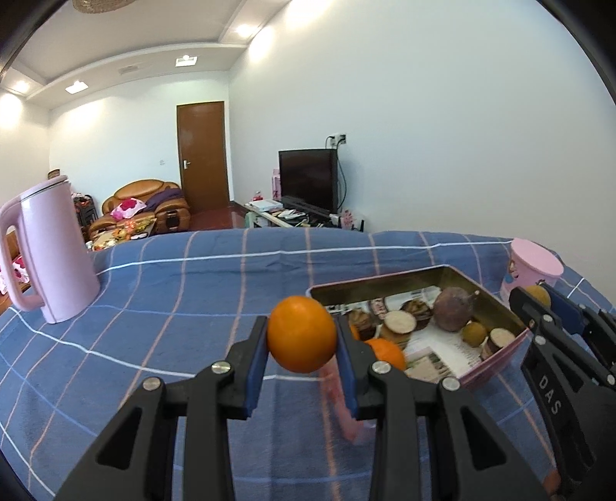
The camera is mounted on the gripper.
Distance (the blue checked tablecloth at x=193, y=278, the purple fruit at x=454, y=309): 32.9 centimetres.
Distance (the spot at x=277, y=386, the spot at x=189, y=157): 434.4 centimetres.
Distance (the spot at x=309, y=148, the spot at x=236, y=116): 232.1 centimetres.
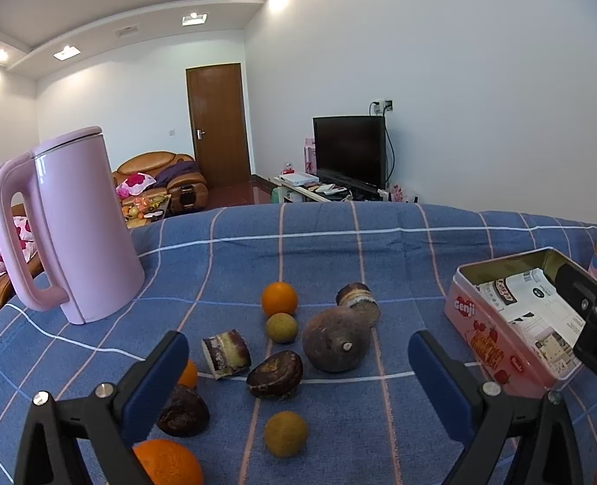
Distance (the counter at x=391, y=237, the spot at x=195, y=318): 23.2 centimetres.
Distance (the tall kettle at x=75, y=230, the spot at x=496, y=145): 139.0 centimetres.
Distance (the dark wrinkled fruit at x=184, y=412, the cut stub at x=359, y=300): 15.9 centimetres.
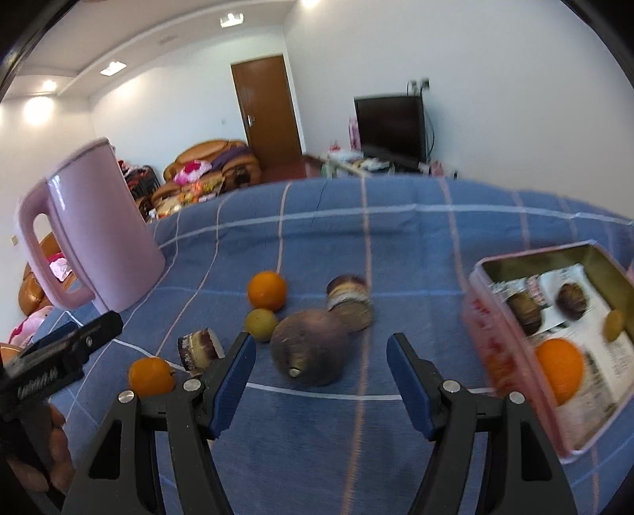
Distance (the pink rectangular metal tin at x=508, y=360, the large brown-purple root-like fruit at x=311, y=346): 11.8 centimetres.
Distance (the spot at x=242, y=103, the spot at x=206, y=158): 116.6 centimetres.
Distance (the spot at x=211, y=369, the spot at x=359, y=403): 9.4 centimetres.
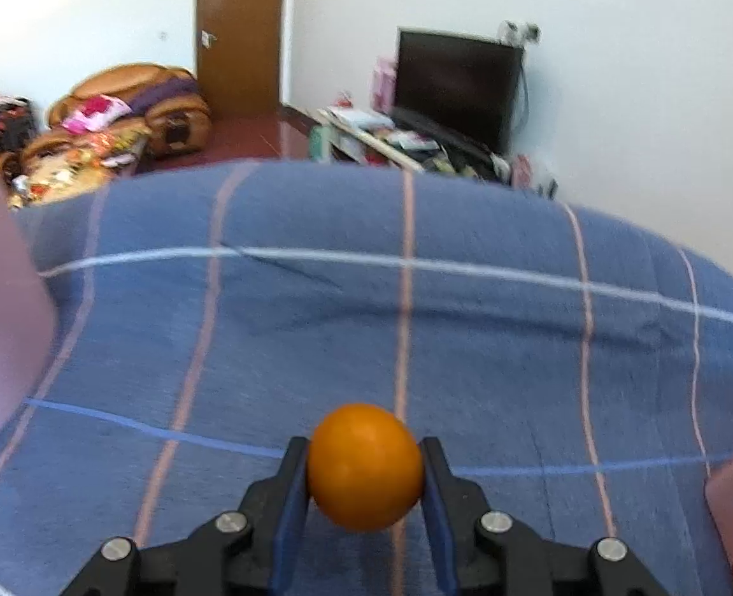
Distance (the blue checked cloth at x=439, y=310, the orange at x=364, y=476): 9.5 centimetres.
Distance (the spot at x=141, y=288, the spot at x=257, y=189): 8.0 centimetres.
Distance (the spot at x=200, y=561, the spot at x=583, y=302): 18.8 centimetres.
